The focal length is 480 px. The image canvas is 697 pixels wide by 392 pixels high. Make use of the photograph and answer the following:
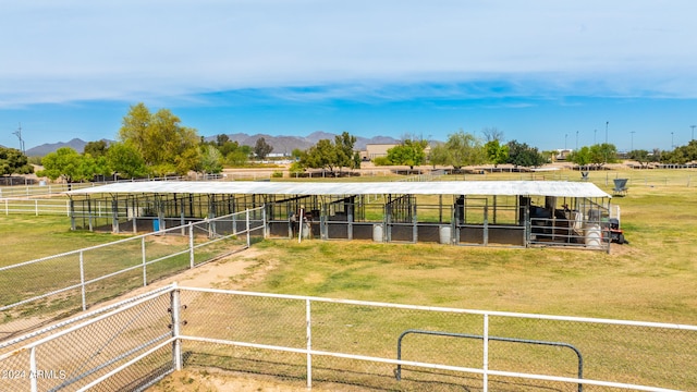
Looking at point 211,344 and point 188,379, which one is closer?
point 188,379

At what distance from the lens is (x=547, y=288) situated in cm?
1446

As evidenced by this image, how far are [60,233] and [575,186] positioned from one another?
2716cm

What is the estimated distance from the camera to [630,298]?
13.1 metres

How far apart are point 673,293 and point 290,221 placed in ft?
51.5

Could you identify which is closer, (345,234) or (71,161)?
(345,234)

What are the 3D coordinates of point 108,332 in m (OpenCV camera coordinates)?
(-5.24, 2.98, 10.51)

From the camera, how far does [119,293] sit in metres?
13.8

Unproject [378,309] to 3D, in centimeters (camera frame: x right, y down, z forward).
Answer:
(76, 290, 1227)

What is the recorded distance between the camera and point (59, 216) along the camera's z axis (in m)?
33.4

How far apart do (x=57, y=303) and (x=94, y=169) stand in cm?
5643

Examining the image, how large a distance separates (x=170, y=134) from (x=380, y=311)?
7536 cm

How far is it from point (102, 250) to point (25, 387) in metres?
14.2

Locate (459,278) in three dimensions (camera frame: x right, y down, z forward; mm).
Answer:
(3614, 2689, 15750)

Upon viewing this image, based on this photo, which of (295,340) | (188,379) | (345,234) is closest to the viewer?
(188,379)

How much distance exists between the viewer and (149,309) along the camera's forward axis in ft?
40.1

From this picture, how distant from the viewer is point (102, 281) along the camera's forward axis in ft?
49.6

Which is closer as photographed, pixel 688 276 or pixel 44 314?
pixel 44 314

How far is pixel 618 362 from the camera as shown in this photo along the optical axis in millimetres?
8750

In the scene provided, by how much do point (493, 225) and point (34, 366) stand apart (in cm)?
1903

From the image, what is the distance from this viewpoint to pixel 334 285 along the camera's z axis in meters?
14.8

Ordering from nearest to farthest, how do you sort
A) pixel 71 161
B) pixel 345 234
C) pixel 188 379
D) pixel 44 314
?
pixel 188 379 < pixel 44 314 < pixel 345 234 < pixel 71 161

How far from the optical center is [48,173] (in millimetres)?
60500
